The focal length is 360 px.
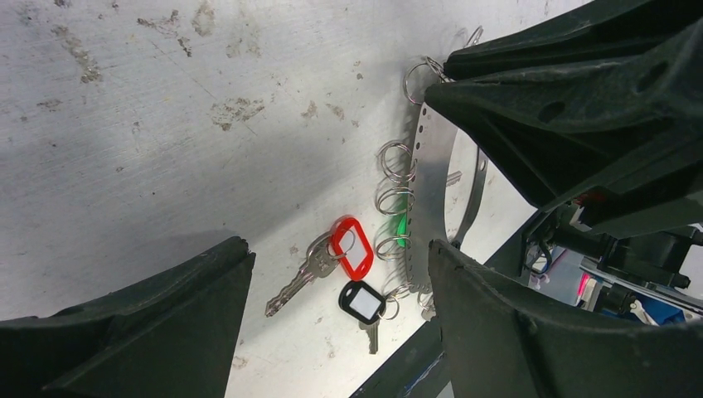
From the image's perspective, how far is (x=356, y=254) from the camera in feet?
0.701

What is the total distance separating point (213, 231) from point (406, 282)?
0.162 metres

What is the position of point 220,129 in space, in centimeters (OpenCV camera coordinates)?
(-4.9, -2.8, 13.6)

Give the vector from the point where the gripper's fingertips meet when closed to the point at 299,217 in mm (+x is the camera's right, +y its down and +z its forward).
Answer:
(-19, -10, 27)

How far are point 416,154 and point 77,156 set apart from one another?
16.9cm

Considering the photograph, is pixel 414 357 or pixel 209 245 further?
pixel 414 357

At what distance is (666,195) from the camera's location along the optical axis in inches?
3.94

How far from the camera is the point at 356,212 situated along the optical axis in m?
0.204

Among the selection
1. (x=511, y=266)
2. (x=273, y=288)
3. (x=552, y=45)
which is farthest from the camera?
(x=511, y=266)

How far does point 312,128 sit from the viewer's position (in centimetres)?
16.5

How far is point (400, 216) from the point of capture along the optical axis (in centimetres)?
23.6

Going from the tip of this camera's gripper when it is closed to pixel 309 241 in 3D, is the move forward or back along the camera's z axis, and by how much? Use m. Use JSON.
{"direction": "forward", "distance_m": 0.037}

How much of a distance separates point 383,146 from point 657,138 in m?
0.130

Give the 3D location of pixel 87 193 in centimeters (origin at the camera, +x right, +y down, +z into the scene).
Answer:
(-8.3, -0.3, 11.2)

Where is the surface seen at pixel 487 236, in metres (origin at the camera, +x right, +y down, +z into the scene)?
(0.135, 0.033, 0.351)

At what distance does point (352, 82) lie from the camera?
17.2 cm

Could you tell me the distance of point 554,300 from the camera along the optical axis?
8.3 centimetres

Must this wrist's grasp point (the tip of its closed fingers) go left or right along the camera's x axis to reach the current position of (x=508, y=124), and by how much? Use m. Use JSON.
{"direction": "right", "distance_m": 0.073}

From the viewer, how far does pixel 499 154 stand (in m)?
0.170

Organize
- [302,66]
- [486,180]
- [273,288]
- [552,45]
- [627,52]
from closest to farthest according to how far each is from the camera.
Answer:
[627,52] → [552,45] → [302,66] → [273,288] → [486,180]

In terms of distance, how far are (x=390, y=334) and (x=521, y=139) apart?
0.186 m

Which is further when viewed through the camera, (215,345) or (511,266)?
(511,266)

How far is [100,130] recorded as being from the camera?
109 millimetres

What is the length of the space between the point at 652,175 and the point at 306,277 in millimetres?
150

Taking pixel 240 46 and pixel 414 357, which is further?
pixel 414 357

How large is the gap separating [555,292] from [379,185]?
0.605 m

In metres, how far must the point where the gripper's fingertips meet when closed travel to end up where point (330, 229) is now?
0.046
